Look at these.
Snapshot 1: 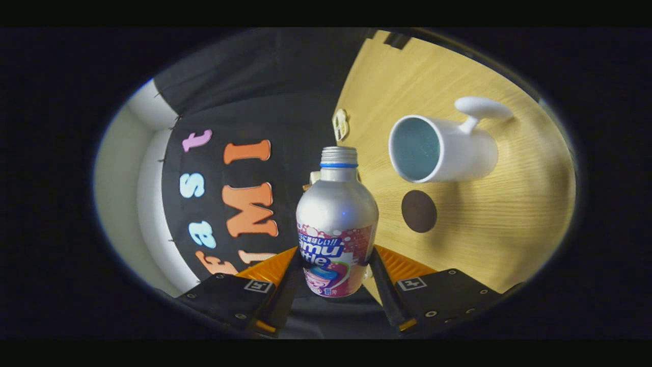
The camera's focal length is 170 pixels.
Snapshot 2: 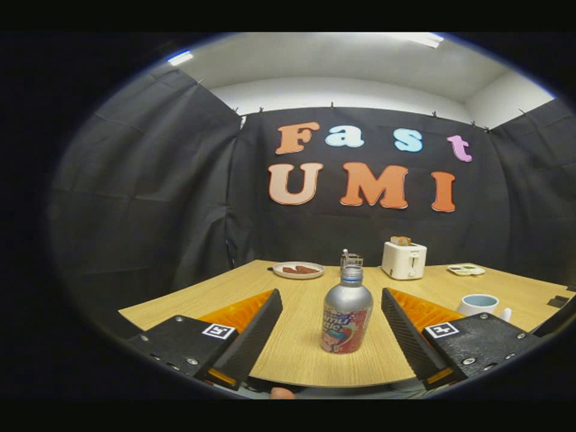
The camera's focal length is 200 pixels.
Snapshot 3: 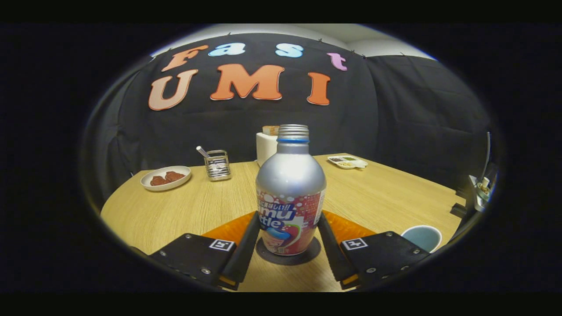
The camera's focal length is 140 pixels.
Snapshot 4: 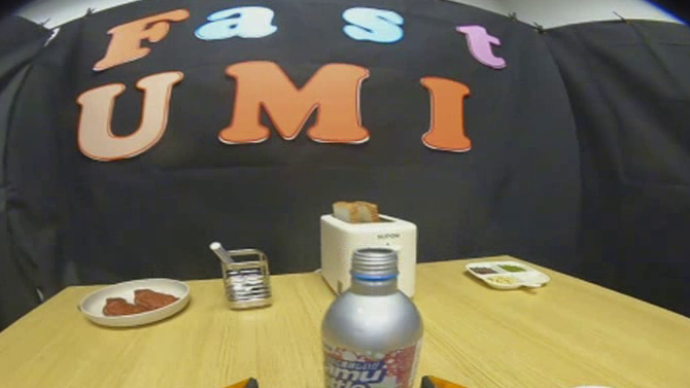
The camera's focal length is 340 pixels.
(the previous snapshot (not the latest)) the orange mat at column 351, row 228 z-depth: 95 mm
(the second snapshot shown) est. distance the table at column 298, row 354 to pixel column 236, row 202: 959 mm
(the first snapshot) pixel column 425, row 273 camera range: 79 mm
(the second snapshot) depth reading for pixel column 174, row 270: 835 mm
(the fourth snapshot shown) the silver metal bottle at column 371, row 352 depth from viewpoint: 170 mm
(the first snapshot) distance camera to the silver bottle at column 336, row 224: 101 mm
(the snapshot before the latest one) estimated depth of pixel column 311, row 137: 705 mm
